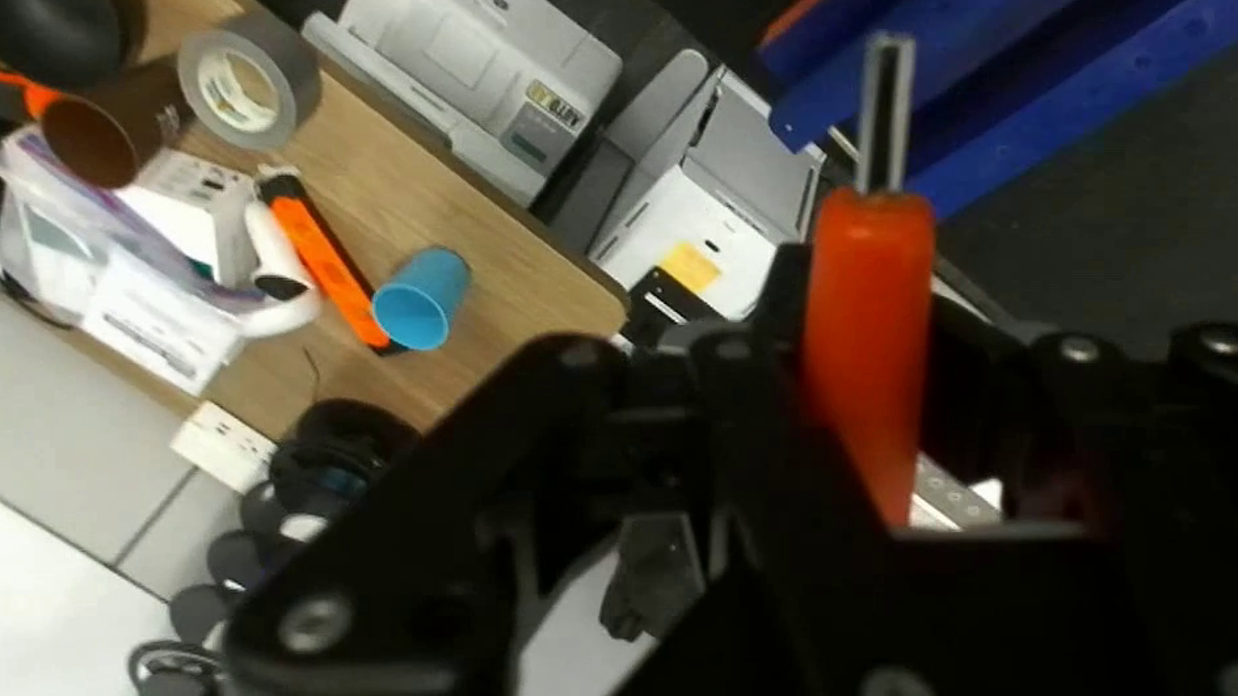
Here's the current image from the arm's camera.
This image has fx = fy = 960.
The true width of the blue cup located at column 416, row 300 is 7 cm.
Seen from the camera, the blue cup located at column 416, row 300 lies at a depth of 99 cm.
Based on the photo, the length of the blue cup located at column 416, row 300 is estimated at 11 cm.
